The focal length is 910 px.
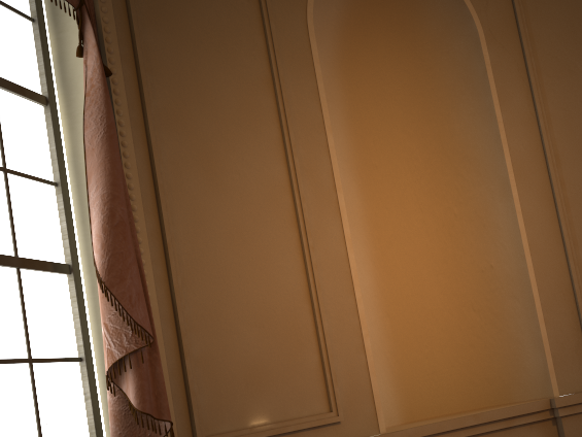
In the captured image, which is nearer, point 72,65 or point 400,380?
point 72,65

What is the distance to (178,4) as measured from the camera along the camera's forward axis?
3.70 metres

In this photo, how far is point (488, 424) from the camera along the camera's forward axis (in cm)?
394

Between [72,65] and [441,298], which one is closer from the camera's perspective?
[72,65]

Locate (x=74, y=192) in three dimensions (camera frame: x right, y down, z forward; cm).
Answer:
(-78, -9, 343)

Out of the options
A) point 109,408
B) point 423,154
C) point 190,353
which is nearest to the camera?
point 109,408

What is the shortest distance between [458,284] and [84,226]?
1.94 meters

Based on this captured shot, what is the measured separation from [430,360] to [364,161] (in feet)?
3.43

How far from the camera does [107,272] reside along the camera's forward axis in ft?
9.97

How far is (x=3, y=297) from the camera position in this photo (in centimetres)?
294

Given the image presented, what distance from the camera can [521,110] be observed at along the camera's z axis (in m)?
4.42

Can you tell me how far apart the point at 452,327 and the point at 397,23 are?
1.58 metres

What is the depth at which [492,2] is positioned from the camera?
4522 mm

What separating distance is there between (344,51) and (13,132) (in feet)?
6.50

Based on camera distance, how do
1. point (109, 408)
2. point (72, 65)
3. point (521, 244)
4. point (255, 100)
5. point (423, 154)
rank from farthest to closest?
1. point (423, 154)
2. point (521, 244)
3. point (255, 100)
4. point (72, 65)
5. point (109, 408)

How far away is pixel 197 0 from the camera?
3.77m

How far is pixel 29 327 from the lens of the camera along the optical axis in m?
3.02

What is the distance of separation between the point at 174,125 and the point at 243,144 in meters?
0.32

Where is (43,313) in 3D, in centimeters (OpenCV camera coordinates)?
(-81, 32, 311)

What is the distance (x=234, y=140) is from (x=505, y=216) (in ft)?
4.75

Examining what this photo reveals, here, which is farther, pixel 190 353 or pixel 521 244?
pixel 521 244

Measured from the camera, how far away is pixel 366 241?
14.6 ft

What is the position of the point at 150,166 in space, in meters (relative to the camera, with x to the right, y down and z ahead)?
(-0.50, -0.19, 3.39)
